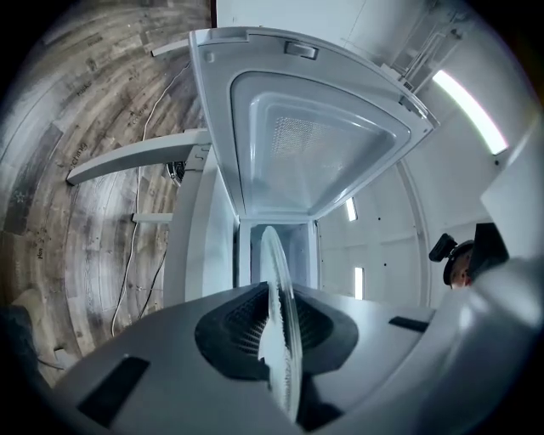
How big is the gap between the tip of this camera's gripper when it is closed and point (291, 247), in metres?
0.49

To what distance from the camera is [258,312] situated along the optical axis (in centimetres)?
9.0

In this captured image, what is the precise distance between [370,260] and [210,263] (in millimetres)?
3464

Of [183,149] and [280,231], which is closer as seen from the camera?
[183,149]

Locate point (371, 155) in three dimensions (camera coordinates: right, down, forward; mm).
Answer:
(134, -87, 141)

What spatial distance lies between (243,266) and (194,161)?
27.2cm

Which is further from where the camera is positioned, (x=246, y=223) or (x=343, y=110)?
(x=246, y=223)

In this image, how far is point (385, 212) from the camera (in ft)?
7.47

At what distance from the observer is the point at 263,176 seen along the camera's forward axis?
0.19 m

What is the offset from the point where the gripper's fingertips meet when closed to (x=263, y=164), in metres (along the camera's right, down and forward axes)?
(-0.023, -0.128, 0.058)

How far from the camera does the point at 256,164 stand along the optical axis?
6.56 inches

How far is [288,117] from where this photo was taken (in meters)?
0.10

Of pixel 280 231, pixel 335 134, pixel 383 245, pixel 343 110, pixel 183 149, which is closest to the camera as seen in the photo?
pixel 343 110

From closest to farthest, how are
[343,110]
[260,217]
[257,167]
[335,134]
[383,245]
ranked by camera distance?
[343,110], [335,134], [257,167], [260,217], [383,245]

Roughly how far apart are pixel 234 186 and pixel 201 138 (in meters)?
0.15

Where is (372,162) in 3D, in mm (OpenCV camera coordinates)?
(138, -79, 145)

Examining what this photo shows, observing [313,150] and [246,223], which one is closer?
[313,150]

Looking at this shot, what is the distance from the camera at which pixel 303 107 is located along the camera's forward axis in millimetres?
91

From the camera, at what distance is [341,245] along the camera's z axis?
345.1 centimetres

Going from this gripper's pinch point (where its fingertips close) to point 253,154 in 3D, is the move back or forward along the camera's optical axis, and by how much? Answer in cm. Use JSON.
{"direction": "forward", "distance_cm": 3.7}

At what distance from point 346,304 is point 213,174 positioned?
21.2 centimetres

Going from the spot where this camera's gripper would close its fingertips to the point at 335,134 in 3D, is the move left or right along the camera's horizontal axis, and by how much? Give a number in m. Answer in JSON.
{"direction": "right", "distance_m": 0.061}

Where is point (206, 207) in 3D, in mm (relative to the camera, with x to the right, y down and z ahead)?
(-90, -14, 157)

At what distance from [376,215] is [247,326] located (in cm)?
341.7

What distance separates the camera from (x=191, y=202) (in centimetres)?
18.1

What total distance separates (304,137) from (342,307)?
0.517 feet

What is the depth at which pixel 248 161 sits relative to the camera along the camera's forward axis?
0.15 m
